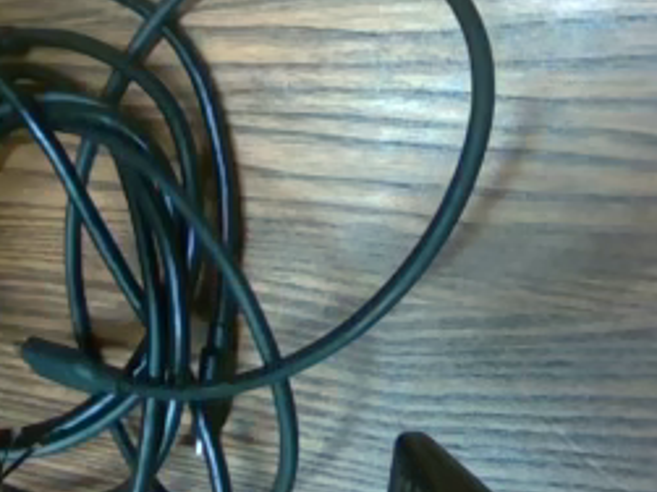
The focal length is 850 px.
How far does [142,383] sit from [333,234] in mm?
62

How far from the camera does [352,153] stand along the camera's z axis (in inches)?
8.31

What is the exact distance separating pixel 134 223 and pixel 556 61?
0.112 metres

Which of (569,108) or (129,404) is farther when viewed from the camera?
(129,404)

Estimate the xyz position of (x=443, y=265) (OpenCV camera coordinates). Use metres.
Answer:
(0.027, 0.004, 0.210)

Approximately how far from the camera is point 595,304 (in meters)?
0.203

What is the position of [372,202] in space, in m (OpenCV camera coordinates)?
(0.010, -0.011, 0.212)

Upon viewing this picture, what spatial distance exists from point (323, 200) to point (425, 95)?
36 mm

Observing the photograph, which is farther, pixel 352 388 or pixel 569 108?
pixel 352 388

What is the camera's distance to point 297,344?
0.225m

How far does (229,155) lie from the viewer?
0.719ft

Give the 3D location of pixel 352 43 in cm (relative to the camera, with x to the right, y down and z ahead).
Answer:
(0.5, -4.9, 20.6)

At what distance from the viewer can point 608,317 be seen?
0.664 ft

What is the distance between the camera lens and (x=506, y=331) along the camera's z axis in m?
0.209

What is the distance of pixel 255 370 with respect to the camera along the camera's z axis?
0.229m

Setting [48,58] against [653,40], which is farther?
[48,58]

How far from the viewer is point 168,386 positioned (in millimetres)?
215

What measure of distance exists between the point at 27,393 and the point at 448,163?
143 mm

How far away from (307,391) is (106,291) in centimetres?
6.3

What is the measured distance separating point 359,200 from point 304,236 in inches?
0.68

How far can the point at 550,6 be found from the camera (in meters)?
0.193
